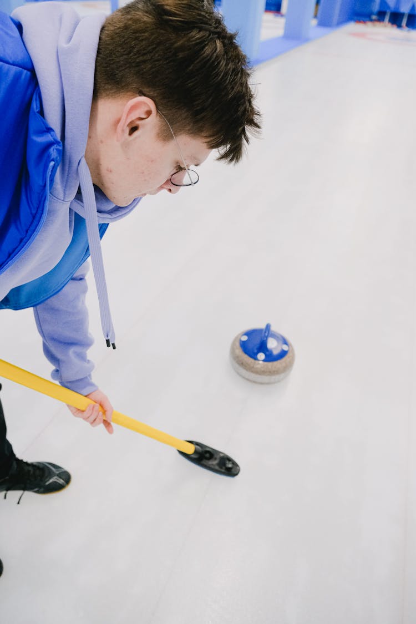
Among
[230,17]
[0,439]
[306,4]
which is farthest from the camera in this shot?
[306,4]

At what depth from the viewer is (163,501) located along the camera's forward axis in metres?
1.09

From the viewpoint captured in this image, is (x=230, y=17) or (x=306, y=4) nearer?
(x=230, y=17)

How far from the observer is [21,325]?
1.54m

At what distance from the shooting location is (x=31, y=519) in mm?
1029

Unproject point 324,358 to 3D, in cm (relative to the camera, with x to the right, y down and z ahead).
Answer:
(43, 17, 154)

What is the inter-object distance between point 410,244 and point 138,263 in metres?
1.46

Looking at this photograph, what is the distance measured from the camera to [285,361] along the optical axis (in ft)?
4.51

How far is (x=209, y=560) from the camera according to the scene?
1.00 m

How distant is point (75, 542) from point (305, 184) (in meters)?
2.48

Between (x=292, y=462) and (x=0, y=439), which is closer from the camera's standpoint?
(x=0, y=439)

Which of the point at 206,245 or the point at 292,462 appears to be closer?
the point at 292,462

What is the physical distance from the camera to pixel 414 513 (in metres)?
1.12

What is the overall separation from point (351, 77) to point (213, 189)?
4371 mm

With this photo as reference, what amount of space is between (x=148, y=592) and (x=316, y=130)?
3.75 metres

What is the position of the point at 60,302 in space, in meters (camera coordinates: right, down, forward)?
(-0.31, -0.02, 0.88)

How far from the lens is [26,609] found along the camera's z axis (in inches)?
35.2

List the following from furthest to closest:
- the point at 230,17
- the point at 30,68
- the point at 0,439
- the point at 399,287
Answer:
the point at 230,17, the point at 399,287, the point at 0,439, the point at 30,68

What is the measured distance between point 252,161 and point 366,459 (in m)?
2.37

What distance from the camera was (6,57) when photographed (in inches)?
19.5

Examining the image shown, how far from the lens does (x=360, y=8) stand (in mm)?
12164

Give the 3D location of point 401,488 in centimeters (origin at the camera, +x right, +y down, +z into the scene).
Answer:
(55, 50, 118)

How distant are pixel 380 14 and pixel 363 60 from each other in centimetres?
752
